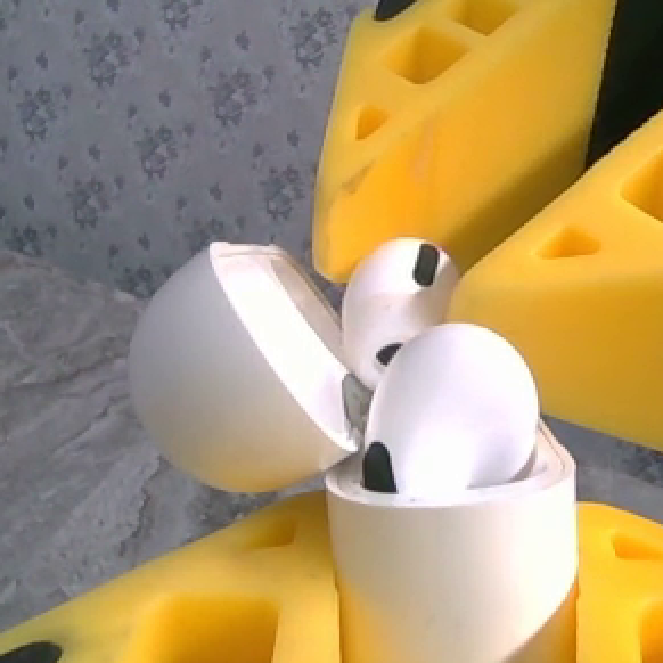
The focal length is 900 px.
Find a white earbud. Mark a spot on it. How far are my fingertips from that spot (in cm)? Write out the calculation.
Where the fingertips would meet: pixel (446, 550), depth ≈ 9.3 cm
White earbud: pixel (456, 402), depth ≈ 7.1 cm
Ahead = object depth - fingertip depth = 7.1 - 9.3 = -2.2 cm
Right of the fingertips ≈ 0.0 cm
Down from the fingertips ≈ -2.0 cm
Distance = √(ahead² + right² + down²) = √((-2.2)² + 0.0² + (-2.0)²) = 3.0 cm
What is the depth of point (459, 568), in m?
0.064
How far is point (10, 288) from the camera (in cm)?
68.3
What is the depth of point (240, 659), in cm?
6.7
